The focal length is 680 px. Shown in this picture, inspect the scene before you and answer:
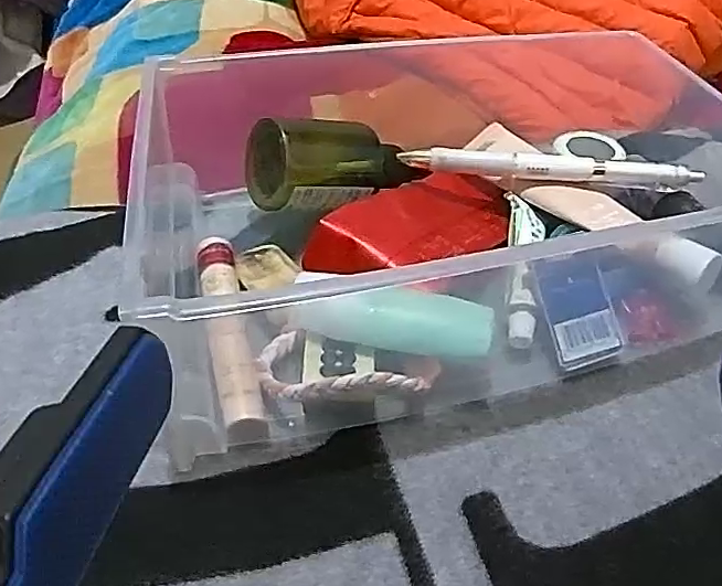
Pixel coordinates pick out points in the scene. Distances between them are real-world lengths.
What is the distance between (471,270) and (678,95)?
18.8 centimetres

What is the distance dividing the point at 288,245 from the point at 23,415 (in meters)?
0.14

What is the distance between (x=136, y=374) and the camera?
0.344 feet

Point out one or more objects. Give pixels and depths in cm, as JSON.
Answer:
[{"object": "dark green bottle", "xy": [310, 164], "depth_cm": 28.4}, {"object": "white pen", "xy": [548, 164], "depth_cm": 29.4}]

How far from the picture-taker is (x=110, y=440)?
95 mm

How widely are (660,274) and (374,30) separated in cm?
43.3

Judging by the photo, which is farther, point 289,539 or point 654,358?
point 654,358

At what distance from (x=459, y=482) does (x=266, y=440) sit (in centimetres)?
6.5

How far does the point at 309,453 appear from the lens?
0.23 metres

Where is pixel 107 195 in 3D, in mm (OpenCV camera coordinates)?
(-178, -60, 447)

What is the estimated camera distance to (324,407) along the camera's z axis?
0.723ft

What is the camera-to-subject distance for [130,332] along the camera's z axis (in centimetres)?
11.1

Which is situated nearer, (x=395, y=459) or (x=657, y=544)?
(x=657, y=544)

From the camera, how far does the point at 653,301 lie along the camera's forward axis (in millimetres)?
229

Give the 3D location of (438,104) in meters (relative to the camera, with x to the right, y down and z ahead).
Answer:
(0.038, -0.093, 0.325)

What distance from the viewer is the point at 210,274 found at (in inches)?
10.17

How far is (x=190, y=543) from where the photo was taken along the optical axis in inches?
7.95

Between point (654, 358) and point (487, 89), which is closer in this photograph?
point (654, 358)
